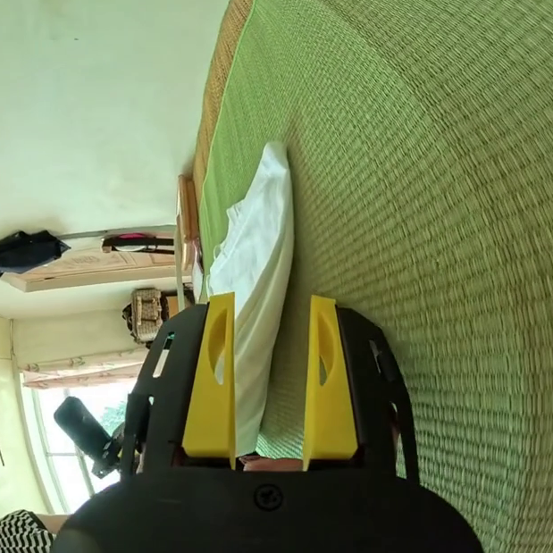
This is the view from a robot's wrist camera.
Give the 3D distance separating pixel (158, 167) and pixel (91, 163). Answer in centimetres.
28.3cm
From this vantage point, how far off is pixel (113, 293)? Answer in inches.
87.1in
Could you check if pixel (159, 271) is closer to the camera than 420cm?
yep
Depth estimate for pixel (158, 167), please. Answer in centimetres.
94.4cm
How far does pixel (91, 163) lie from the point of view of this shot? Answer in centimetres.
77.6cm
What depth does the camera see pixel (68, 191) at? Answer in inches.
33.7in
